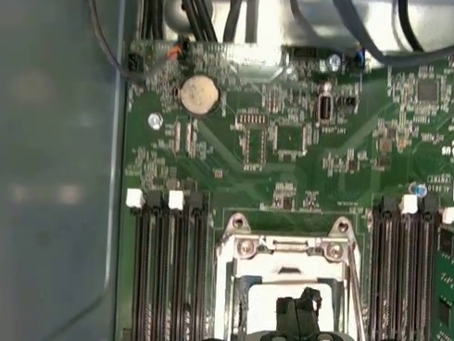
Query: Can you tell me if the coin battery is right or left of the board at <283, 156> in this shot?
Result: Left.
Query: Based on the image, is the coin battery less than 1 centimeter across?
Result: No.
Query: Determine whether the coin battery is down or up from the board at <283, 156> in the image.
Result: Up.
